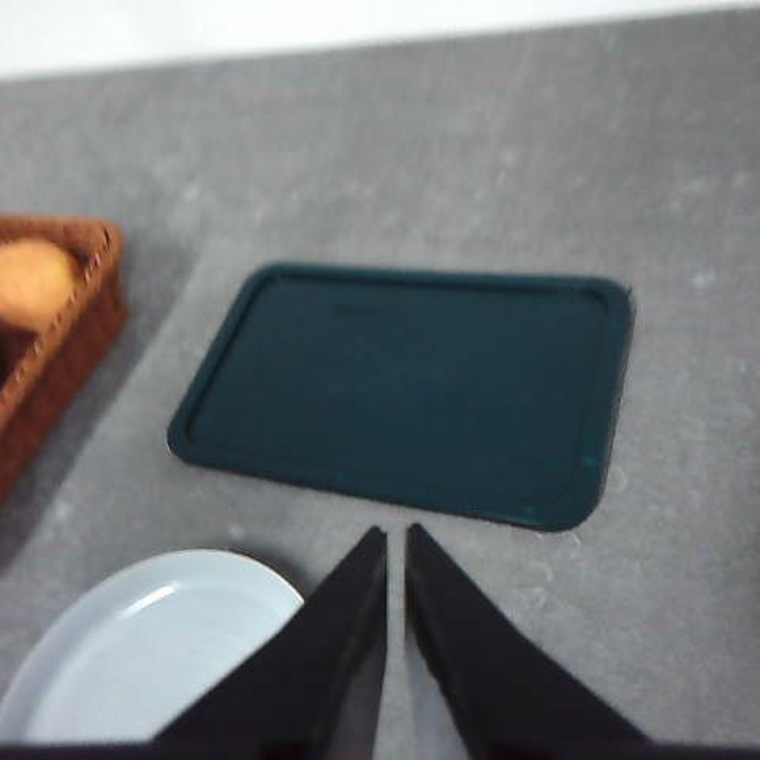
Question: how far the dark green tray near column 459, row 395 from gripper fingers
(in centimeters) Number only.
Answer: 29.7

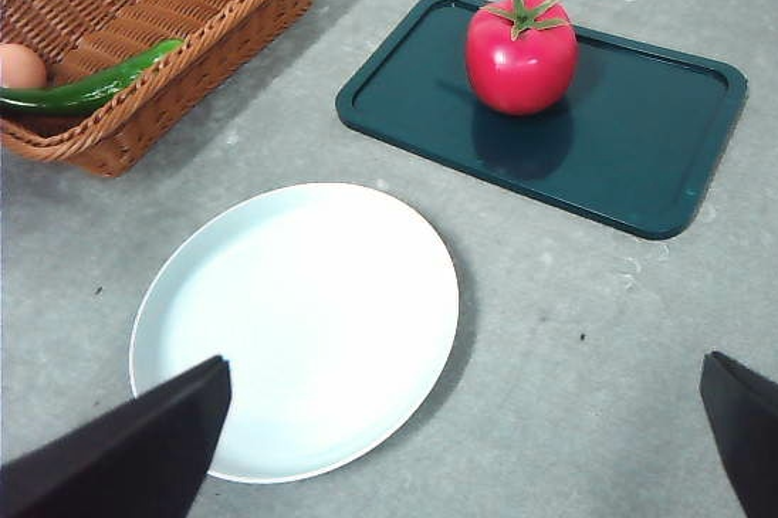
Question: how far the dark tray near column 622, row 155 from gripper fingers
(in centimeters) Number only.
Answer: 33.2

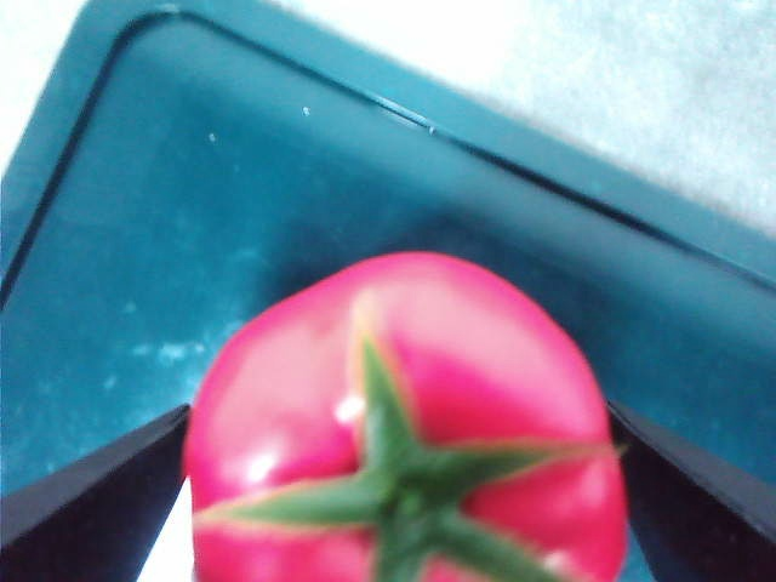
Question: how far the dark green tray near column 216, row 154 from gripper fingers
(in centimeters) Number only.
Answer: 8.2

